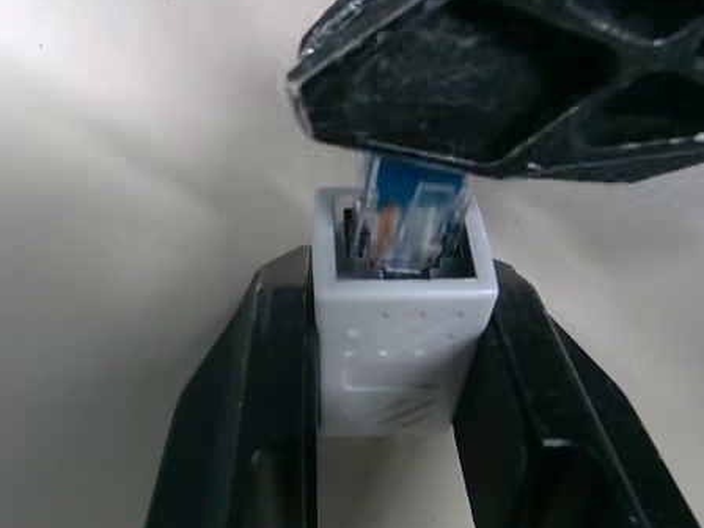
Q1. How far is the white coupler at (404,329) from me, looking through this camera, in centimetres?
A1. About 7.4 centimetres

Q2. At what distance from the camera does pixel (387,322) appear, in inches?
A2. About 2.9 inches

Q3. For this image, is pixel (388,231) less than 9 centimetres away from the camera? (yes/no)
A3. Yes

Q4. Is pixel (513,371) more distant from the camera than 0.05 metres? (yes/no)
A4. Yes

